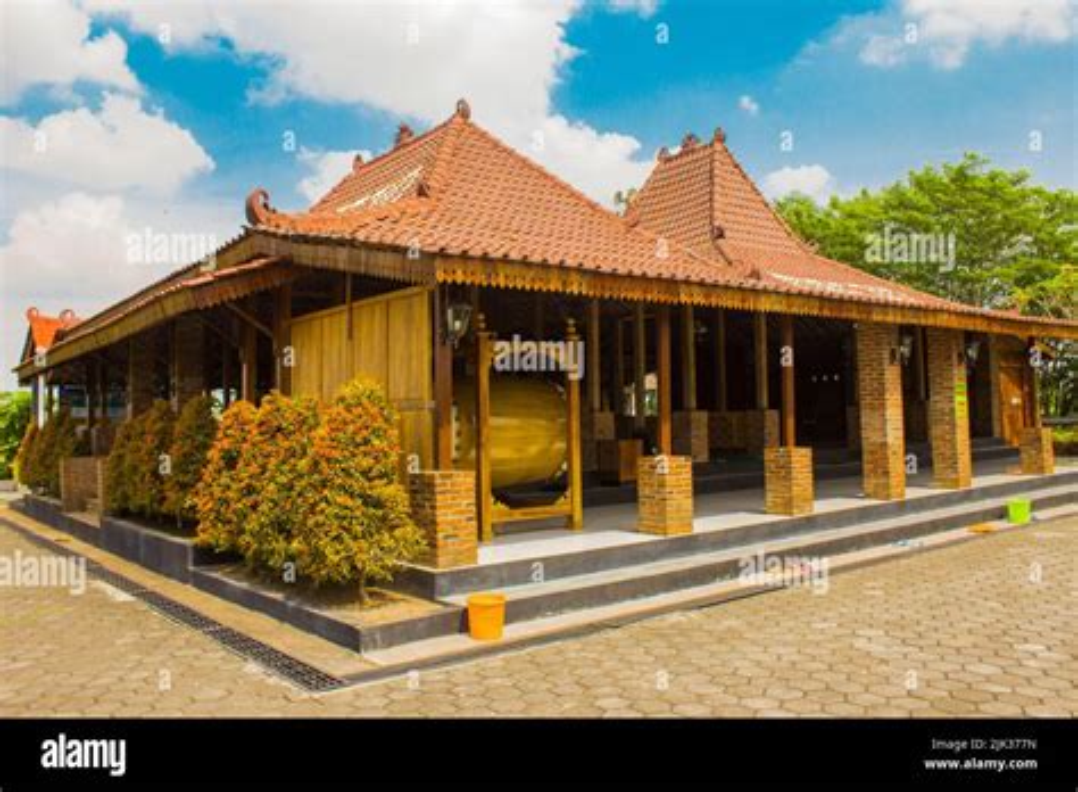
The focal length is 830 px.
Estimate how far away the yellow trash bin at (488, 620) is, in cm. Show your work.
Edge pixels: (486, 593), (486, 641)
True size ≈ 39.1 cm
Apparent size = 641 - 593 = 48 px
Distance = focal length * true size / apparent size = 830 * 39.1 / 48 = 676.1 cm
